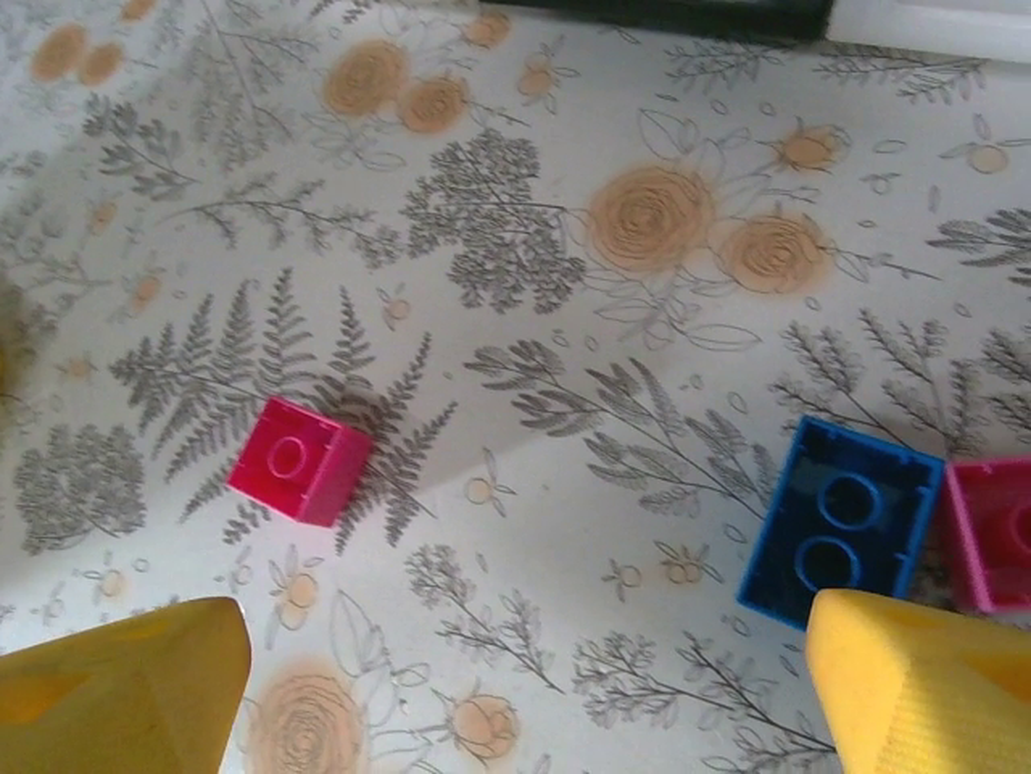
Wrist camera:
Would the centre of the photo get closer to the blue two-stud brick seen at (841, 520) if the blue two-stud brick seen at (841, 520) were nudged slightly leftward? Answer: yes
If this photo were cropped to just its left half, would most of the blue two-stud brick seen at (841, 520) survive the crop? Answer: no
To push the cropped magenta brick seen at (991, 532) closer to the lone magenta brick seen at (297, 461), which way in the camera image should the gripper shove it, left or right? Answer: left
To hold on to the cropped magenta brick seen at (991, 532) with a single half-width crop, which side should I cut away, right or left? Answer: left
